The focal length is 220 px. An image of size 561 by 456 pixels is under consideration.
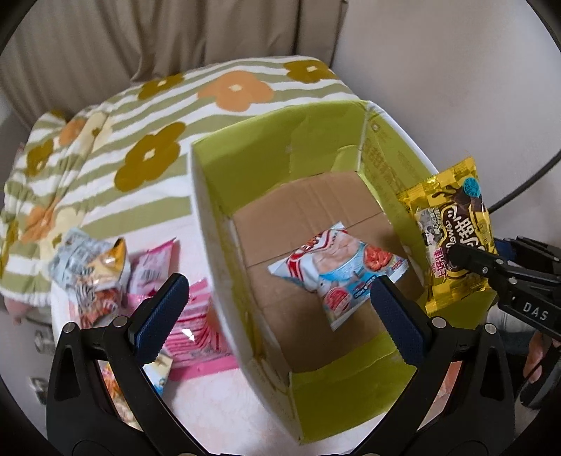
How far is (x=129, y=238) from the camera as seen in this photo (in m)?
0.30

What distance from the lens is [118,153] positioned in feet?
2.08

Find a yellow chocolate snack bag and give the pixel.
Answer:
[452,239]

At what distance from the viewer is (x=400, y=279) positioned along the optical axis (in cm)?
26.4

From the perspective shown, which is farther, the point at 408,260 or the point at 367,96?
the point at 367,96

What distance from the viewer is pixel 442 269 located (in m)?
0.14

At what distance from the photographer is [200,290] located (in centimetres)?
21.6

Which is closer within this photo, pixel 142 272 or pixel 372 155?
pixel 142 272

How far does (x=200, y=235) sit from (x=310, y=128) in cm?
20.7

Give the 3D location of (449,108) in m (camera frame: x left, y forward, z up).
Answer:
(-0.567, 0.493, 0.364)

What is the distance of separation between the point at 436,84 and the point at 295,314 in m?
0.82

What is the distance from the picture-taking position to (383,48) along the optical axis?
0.65 m

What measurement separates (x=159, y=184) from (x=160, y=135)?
0.792 feet

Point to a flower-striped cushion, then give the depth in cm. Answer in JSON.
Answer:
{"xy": [140, 140], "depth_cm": 65.1}

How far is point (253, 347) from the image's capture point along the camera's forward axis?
16.5cm

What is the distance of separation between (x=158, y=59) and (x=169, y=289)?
130.9cm

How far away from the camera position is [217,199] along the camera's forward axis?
0.930 ft

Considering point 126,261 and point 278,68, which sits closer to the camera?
point 126,261

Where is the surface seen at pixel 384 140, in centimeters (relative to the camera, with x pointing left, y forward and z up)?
(-14.8, 27.1, 10.9)

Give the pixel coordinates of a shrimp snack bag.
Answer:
[337, 267]
